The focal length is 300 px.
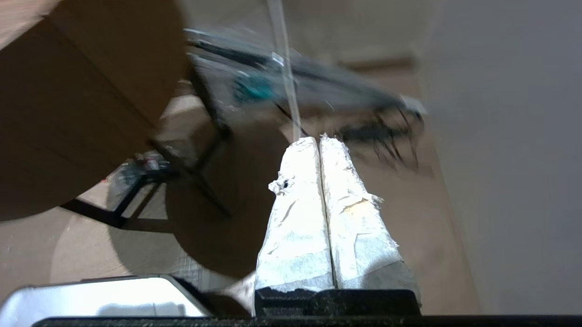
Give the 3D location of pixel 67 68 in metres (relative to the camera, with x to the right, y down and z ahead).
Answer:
(-0.169, -0.072, 0.225)

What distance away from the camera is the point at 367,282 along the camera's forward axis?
0.069 metres

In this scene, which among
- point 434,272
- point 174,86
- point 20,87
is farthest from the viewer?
point 434,272

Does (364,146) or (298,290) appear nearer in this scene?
(298,290)

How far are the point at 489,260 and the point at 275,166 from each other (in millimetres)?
495

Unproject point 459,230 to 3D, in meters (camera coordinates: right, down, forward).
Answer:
(0.383, 0.152, 0.671)

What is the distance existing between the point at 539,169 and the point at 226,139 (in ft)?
2.115

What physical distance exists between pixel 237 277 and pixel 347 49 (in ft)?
2.058

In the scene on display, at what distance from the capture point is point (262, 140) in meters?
0.782

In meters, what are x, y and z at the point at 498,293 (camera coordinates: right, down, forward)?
(0.380, 0.239, 0.539)

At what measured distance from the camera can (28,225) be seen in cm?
76.1

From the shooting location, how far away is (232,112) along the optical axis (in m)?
0.702

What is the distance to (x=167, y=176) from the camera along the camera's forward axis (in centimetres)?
76.5

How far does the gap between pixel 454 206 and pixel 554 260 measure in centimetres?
29.1

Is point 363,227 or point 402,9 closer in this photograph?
point 363,227

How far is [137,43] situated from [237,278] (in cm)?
55.0

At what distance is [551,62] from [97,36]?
0.501m

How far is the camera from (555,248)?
1.296ft

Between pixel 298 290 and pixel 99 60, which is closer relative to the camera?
pixel 298 290

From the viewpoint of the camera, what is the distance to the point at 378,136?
0.757 m

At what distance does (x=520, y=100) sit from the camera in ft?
1.427

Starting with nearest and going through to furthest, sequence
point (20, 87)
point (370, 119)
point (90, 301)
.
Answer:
point (20, 87) < point (90, 301) < point (370, 119)

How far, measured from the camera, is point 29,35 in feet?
0.640
